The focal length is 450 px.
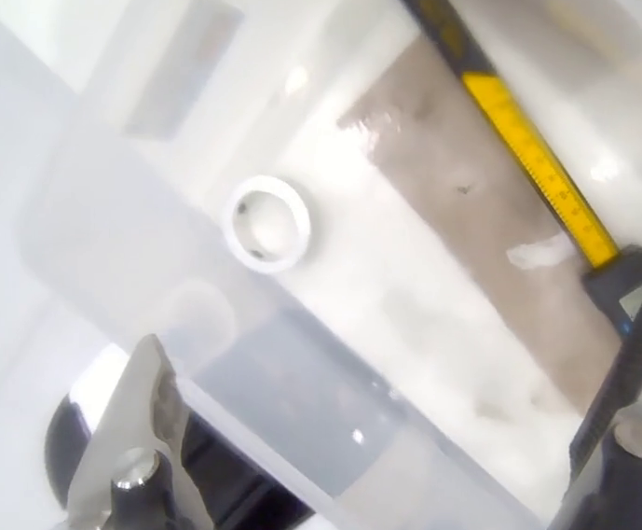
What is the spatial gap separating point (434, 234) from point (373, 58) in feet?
0.292

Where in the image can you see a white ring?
(267,222)

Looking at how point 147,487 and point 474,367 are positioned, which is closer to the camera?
point 147,487

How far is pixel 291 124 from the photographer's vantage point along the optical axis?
0.242 metres

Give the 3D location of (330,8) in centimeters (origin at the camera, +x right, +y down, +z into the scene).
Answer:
(0.4, -12.0, 22.6)

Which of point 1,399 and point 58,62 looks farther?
point 1,399

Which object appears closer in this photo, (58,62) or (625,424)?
(625,424)

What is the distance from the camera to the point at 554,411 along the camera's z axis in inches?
8.92

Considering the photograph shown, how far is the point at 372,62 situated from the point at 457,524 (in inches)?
9.12

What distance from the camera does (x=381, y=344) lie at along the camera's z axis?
0.251 metres

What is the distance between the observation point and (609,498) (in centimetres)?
6.1

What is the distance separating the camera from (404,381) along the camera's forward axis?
9.87 inches

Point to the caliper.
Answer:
[528,148]

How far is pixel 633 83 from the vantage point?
0.624ft

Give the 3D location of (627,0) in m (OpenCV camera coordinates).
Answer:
(0.079, -0.070, 0.111)

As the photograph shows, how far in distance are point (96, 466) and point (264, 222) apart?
180 millimetres

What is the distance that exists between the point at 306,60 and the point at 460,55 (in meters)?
0.076

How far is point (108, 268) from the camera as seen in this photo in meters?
0.208

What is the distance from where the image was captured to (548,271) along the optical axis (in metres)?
0.215
